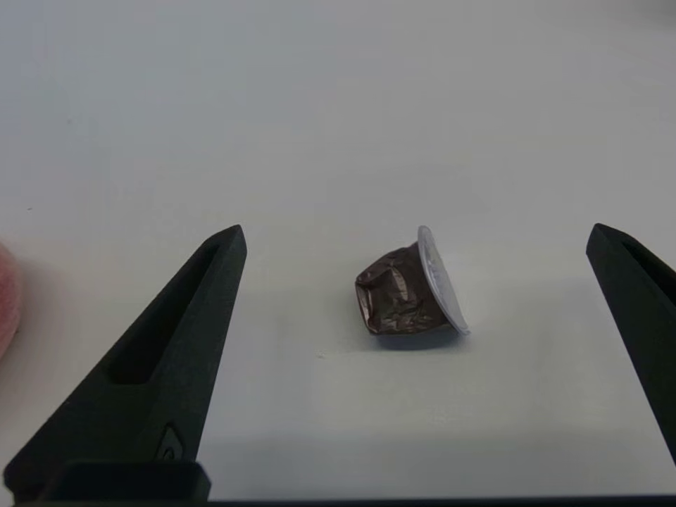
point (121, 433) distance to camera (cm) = 6.8
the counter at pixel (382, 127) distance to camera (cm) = 18.3
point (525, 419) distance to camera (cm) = 13.2
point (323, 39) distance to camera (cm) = 20.8
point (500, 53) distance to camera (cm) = 19.1
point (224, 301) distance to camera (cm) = 10.7
